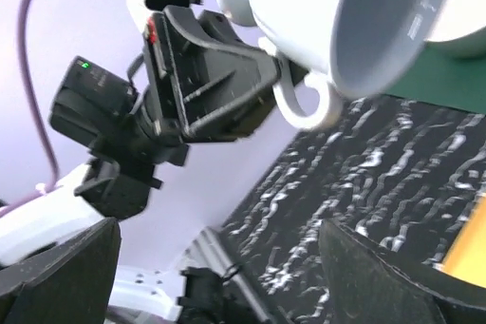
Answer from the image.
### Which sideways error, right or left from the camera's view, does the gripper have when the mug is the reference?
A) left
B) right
A)

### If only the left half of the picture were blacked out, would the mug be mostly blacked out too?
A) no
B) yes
A)

